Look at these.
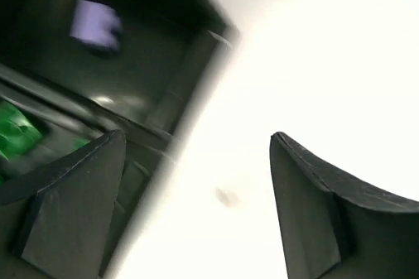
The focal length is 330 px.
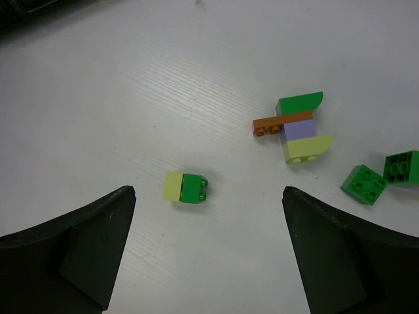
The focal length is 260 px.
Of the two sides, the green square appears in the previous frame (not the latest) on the left.
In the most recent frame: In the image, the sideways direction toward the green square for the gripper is right.
